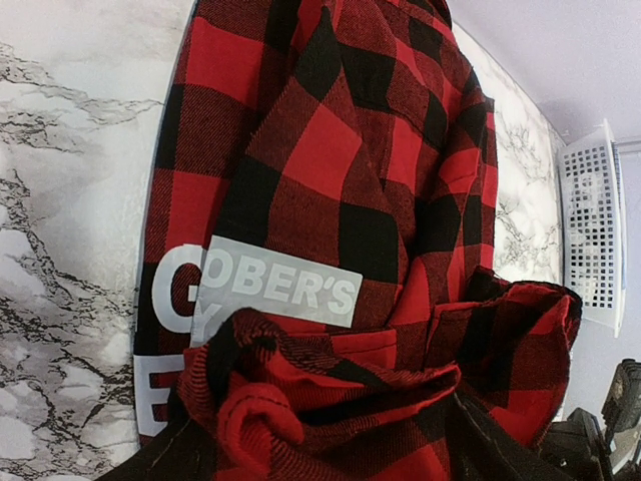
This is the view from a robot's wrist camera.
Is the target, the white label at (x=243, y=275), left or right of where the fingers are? Left
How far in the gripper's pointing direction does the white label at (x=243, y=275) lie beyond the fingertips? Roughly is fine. Approximately 2 inches
